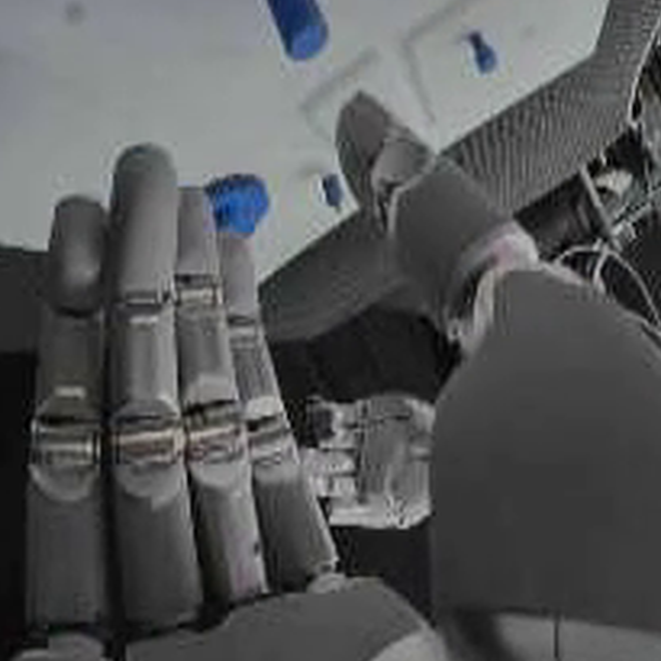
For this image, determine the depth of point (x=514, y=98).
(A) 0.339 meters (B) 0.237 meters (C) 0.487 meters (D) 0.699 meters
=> (A)
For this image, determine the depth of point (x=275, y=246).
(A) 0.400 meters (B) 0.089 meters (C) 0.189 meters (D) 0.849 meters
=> (A)
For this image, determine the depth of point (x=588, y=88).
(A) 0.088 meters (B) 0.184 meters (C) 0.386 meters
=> (C)
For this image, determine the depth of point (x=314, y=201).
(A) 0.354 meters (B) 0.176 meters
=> (A)
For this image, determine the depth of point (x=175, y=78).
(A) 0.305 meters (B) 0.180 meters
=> (B)
